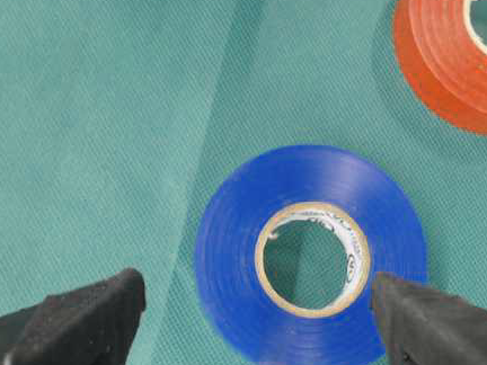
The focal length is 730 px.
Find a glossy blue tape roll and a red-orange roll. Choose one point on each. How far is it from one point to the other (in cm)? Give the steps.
Glossy blue tape roll: pixel (328, 186), depth ≈ 23.5 cm
Red-orange roll: pixel (486, 92), depth ≈ 24.7 cm
Difference across the image ≈ 6.3 cm
Depth difference = 24.7 - 23.5 = 1.2 cm
Distance = sqrt(difference across the image^2 + depth difference^2) = sqrt(6.3^2 + 1.2^2) = 6.4 cm
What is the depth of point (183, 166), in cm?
24.8
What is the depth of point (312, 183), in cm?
23.4
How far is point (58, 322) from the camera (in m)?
0.114
